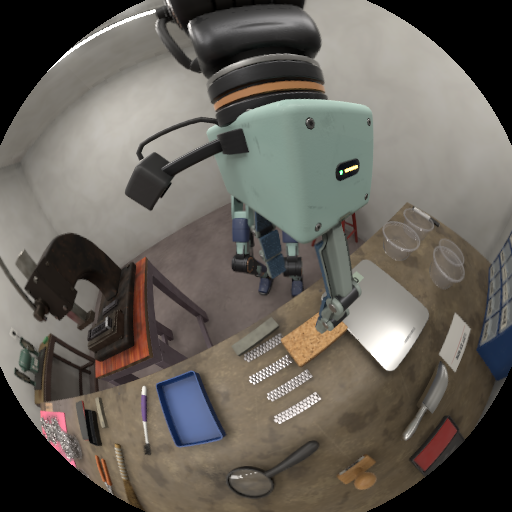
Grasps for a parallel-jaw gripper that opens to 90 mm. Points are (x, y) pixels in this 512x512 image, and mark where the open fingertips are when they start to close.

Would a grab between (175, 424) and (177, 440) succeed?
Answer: No

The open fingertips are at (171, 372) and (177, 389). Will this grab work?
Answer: Yes

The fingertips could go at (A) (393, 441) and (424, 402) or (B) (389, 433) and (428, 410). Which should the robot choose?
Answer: A

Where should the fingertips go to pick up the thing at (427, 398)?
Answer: [[409, 404], [431, 416]]

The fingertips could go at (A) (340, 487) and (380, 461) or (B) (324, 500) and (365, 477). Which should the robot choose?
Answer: A

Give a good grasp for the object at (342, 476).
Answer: [[346, 487], [376, 464]]

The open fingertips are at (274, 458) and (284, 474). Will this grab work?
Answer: Yes

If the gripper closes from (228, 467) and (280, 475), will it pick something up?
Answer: Yes

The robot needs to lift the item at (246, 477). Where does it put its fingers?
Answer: [[271, 461], [273, 495]]

